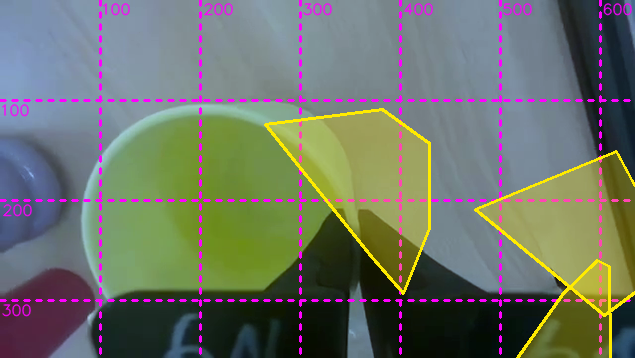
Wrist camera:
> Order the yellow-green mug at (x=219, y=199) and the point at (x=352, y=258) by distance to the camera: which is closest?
the point at (x=352, y=258)
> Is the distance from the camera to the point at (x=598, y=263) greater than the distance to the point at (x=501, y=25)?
yes
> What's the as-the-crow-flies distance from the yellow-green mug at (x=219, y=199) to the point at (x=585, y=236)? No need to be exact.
11 inches
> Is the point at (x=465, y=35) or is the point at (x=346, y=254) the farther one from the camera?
the point at (x=465, y=35)
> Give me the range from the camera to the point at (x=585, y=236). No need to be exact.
10 inches
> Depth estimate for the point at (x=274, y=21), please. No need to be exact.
9 inches
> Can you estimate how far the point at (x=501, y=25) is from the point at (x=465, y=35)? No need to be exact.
1 inch
